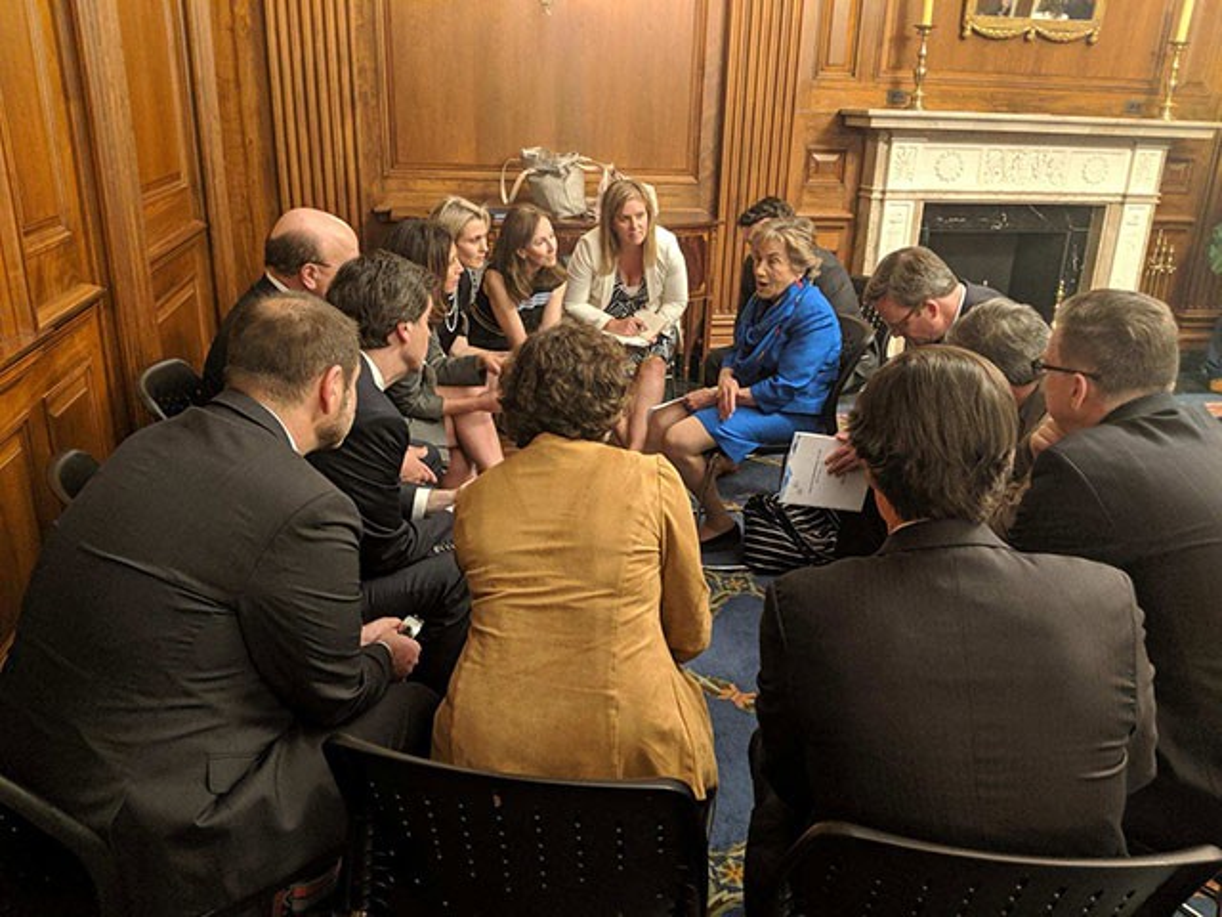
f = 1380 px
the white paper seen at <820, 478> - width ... 0.7 ft
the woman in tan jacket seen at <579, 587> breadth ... 1.3 ft
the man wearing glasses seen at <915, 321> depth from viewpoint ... 12.1 ft
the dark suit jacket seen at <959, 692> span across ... 1.6 ft
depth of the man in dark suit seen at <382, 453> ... 9.5 ft
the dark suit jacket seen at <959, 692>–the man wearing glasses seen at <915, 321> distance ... 5.9 ft
